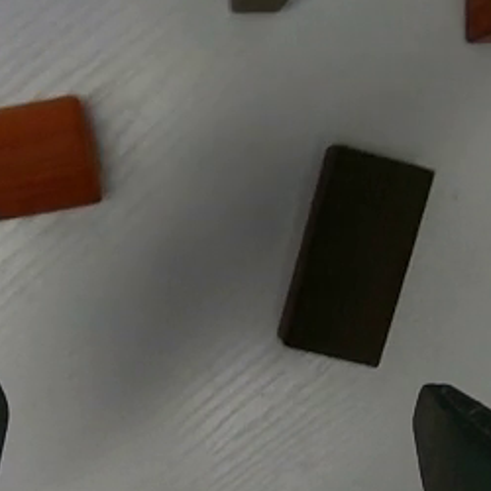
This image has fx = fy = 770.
[request] A guess about which side of the dark brown wood block located at <370, 195> the reddish-brown rounded block located at <34, 152> is on turned out incorrect. Which side was guessed, right or left?
[reply] Right
[request] To tow the reddish-brown rounded block located at <34, 152> over to the dark brown wood block located at <370, 195>, which way should the robot drag it, right or left?
[reply] Right
